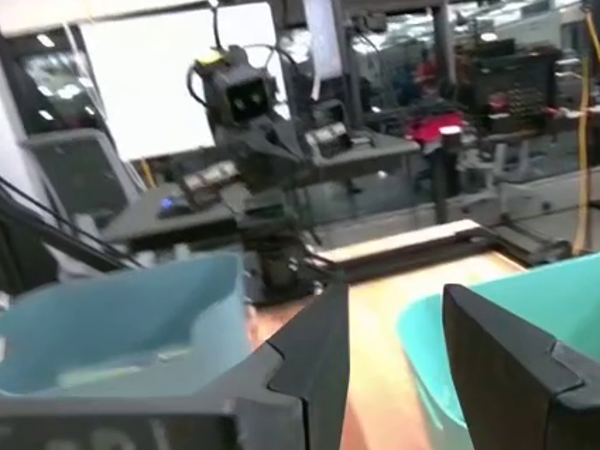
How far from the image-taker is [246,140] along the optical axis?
17.97 inches

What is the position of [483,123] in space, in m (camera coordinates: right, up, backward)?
(0.947, 0.525, -2.255)

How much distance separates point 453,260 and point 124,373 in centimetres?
51.6

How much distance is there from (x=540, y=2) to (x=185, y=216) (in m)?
3.580

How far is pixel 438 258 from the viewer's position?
0.751 meters

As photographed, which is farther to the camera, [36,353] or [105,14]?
[105,14]

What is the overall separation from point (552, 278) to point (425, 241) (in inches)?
16.59

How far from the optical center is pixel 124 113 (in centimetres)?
309.9

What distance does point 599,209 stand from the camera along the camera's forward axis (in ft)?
10.220

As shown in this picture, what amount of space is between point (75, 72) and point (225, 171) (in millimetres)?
3361

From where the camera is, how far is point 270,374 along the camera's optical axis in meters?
0.065

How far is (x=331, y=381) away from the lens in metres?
0.076

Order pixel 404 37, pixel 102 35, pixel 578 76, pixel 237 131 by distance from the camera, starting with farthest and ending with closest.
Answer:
pixel 404 37 > pixel 102 35 > pixel 578 76 > pixel 237 131

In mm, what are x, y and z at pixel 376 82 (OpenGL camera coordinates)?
(595, 1104, -3487)

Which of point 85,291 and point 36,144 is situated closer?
point 85,291

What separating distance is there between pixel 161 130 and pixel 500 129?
84.36 inches

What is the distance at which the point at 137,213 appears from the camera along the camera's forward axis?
1270 millimetres

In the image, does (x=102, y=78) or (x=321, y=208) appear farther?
(x=321, y=208)

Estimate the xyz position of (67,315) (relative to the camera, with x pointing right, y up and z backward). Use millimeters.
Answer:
(-299, -117, -636)

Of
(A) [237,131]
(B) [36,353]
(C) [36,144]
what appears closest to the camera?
(A) [237,131]

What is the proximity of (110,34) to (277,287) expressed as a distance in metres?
2.840

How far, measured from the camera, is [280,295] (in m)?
0.720

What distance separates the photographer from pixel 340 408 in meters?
0.088
